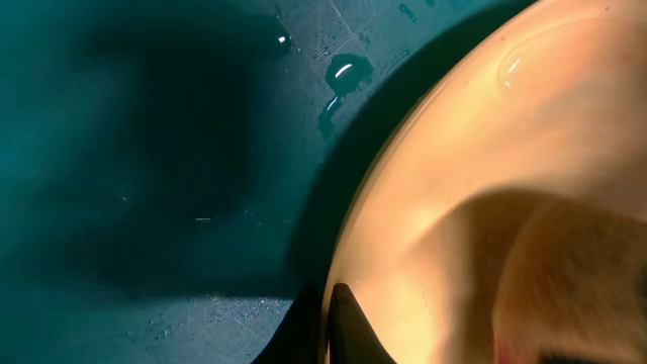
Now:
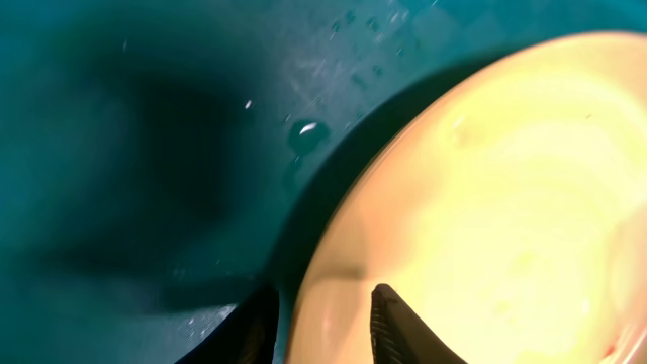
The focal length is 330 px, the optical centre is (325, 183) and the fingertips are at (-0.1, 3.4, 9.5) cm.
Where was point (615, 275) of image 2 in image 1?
out of view
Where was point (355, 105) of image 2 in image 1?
[403, 39]
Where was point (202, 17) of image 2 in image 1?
out of view
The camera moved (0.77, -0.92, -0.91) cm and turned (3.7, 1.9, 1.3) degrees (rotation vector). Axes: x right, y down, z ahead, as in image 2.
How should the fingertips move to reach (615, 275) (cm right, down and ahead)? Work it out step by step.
Match in image 1: out of view, so can't triangulate
Estimated depth ≈ 12.4 cm
Right of the camera ≈ 11.1 cm
Down from the camera ≈ 3.5 cm
From the fingertips = (right, down, depth) - fingertips = (11.1, 3.5, 12.4) - (-0.1, 3.4, 9.5) = (11.2, 0.1, 2.9) cm
Is that point where the fingertips would close? no
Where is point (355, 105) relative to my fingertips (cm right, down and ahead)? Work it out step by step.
Match in image 1: (403, 39)
Lens distortion: small
Without the rotation = (403, 39) rotated by (-3.7, -1.9, -1.3) degrees = (387, 63)
Disparity in y = 63 - 105 = -42 px
Pixels from centre = 63 - 183 = -120 px
Depth = (focal length * move down - pixels from centre * move ahead) / disparity = (330 * (-0.92) - (-120) * (-0.91)) / (-42) = (-303.6 - 109.2) / (-42) = -412.8 / (-42) = 9.8 cm
Right of the camera = (x - centre x) * depth / focal length = (355 - 325) * 9.8 / 330 = 0.9 cm
Down from the camera = (y - centre y) * depth / focal length = (105 - 183) * 9.8 / 330 = -2.3 cm
From the fingertips = (right, down, depth) - fingertips = (0.9, -2.3, 9.8) - (-0.1, 3.4, 9.5) = (1.0, -5.7, 0.3) cm
Is that point where the fingertips would close? no
